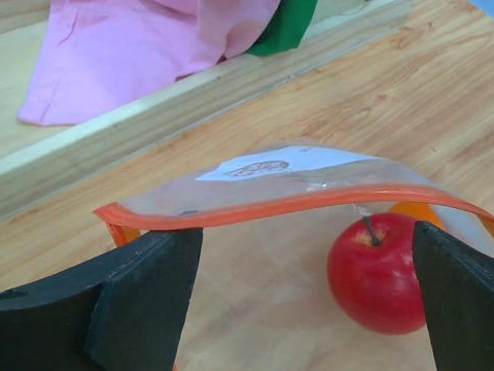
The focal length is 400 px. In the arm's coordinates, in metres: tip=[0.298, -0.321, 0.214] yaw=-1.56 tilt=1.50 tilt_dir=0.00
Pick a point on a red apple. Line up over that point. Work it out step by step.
Red apple: at (371, 271)
Where the gripper would land: (305, 226)
Offset right in the image: about 0.056 m
Offset up in the image: about 0.034 m, ignoring height (the point only appears below the landing spot because of the viewpoint)
Image right, in the arm's axes = (cos(yaw), sin(yaw)) = (cos(-1.56), sin(-1.56)) = (0.011, -1.000)
Image up, in the arm's axes = (-sin(yaw), cos(yaw)) = (1.000, 0.011)
Move = offset right * image right + offset up * image up = 0.056 * (0.011, -1.000) + 0.034 * (1.000, 0.011) = (0.035, -0.056) m
Target = tip + move = (0.298, -0.321) + (0.035, -0.056) = (0.333, -0.377) m
Distance to move = sqrt(0.035^2 + (-0.056)^2) = 0.066 m
Lined up already (within 0.02 m)? 0.066 >= 0.02, so no
